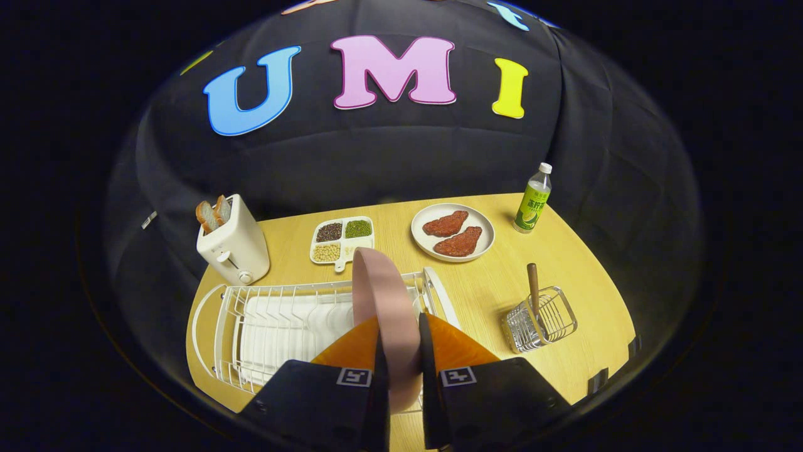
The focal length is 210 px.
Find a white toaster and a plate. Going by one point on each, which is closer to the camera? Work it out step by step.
White toaster: at (233, 247), depth ~ 29.3 cm
Plate: at (444, 209), depth ~ 53.8 cm
Comparison: 29.3 < 53.8
Closer: white toaster
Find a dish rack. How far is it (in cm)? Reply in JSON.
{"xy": [280, 321], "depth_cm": 30.3}
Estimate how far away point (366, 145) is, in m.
0.502
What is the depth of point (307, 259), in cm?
43.2
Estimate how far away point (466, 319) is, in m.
0.327
